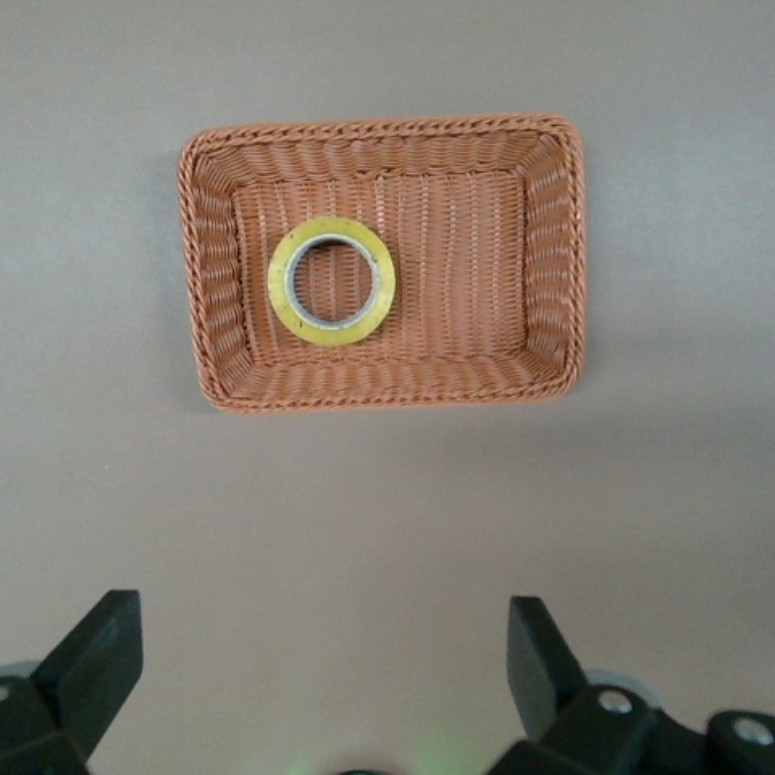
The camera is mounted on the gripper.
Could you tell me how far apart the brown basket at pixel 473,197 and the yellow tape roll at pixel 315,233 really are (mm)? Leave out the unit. 159
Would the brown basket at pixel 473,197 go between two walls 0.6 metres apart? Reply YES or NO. YES
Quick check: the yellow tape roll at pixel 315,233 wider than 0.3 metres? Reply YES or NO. NO
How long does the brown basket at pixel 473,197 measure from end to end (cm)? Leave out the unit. 34.4
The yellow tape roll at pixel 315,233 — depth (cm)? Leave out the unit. 53.9
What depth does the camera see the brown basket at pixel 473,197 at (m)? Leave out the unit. 0.587
